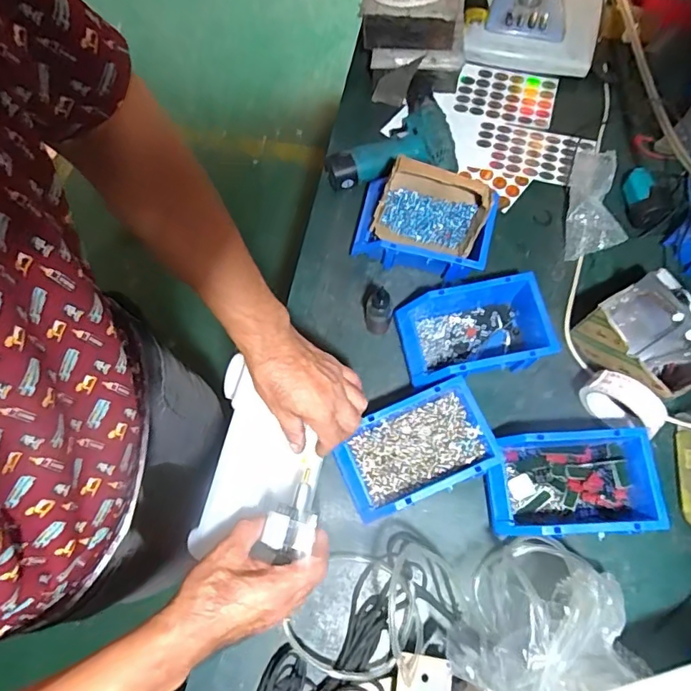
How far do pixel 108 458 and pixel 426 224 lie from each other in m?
0.520

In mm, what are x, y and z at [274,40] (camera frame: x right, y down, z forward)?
(-270, -1159, 1917)

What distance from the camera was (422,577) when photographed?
615mm

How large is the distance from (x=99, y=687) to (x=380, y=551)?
0.349m

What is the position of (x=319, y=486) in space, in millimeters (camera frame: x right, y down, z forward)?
(-34, 185, 666)

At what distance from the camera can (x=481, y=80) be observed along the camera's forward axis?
86.5 centimetres

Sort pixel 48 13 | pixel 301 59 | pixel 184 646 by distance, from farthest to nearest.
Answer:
pixel 301 59 → pixel 184 646 → pixel 48 13

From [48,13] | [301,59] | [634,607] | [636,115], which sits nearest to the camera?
[48,13]

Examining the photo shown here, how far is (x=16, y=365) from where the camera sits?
0.264m

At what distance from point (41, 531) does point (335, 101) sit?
68.15 inches

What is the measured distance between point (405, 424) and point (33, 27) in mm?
518

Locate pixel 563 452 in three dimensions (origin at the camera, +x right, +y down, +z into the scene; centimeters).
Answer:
(27.3, 13.4, 63.2)

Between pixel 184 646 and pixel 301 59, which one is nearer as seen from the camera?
pixel 184 646

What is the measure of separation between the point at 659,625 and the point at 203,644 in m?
0.531

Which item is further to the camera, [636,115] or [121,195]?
[636,115]

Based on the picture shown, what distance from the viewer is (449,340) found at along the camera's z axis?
709 mm

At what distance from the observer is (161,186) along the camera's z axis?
39.6cm

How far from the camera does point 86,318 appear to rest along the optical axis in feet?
1.071

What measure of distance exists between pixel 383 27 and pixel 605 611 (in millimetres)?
872

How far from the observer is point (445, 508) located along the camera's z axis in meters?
0.653

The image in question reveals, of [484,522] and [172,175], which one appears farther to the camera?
[484,522]

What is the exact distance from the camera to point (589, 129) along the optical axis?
2.724 feet

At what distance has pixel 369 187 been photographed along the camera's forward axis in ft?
2.456
